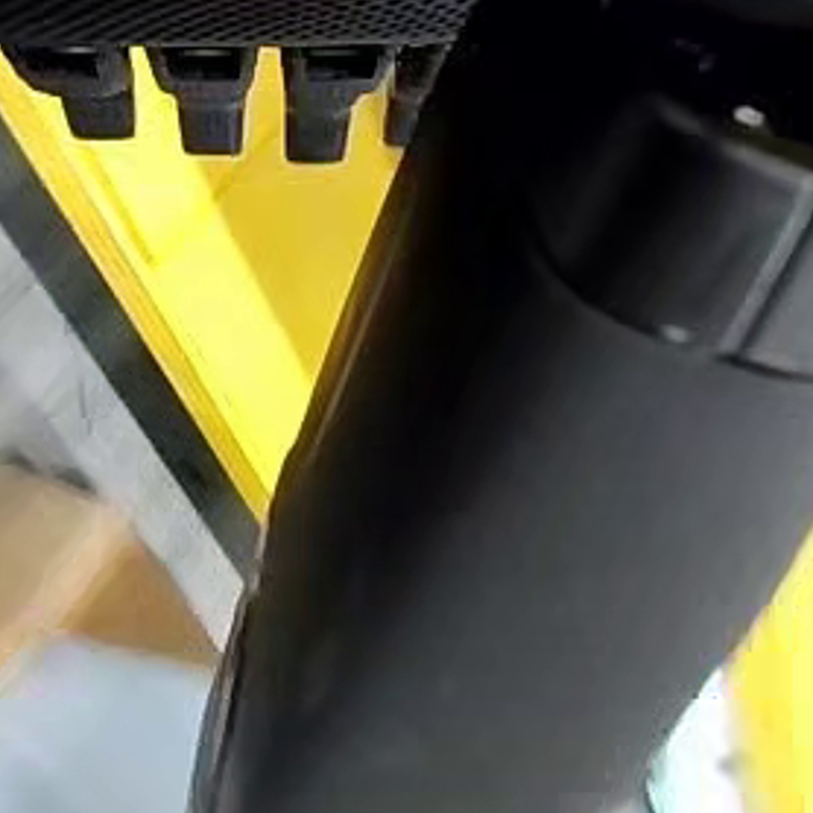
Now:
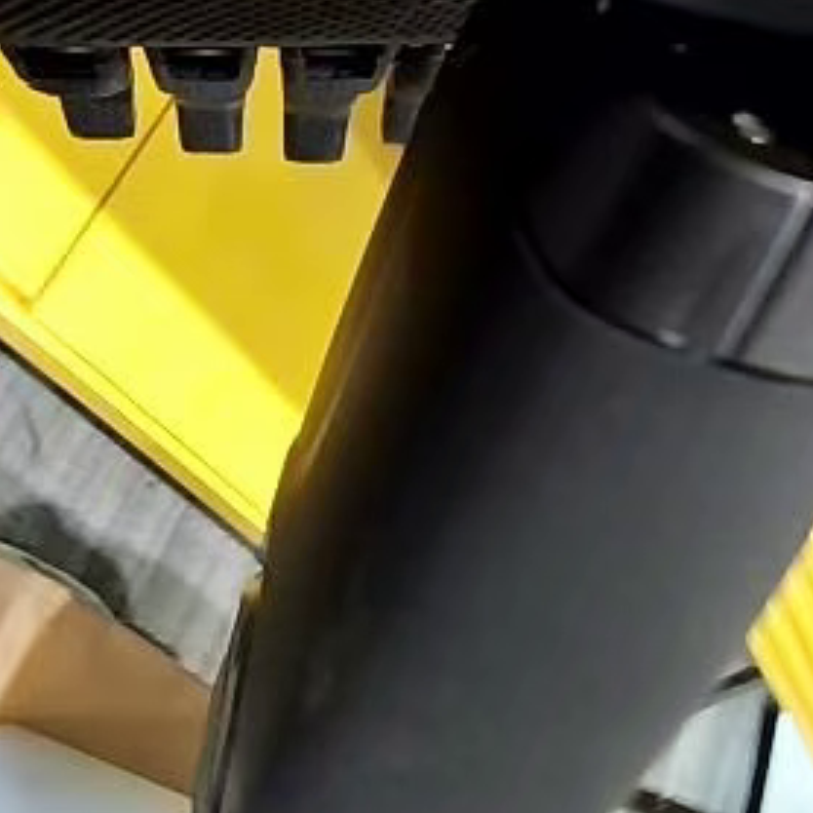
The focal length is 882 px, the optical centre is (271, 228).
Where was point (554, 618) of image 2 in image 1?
on the gripper
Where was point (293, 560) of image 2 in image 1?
on the gripper
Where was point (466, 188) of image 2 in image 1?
on the gripper
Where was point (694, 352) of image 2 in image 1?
on the gripper
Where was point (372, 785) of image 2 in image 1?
on the gripper
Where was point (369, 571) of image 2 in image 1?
on the gripper
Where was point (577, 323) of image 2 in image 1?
on the gripper
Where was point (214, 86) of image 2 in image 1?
on the gripper
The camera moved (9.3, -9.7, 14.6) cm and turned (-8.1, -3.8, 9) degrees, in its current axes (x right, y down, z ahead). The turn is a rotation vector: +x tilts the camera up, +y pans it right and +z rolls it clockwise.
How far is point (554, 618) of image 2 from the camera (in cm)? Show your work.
In image 1: it moves with the camera, so can't triangulate
Estimated depth ≈ 6.5 cm
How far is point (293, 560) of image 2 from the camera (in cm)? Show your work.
In image 1: it moves with the camera, so can't triangulate
Estimated depth ≈ 7.4 cm
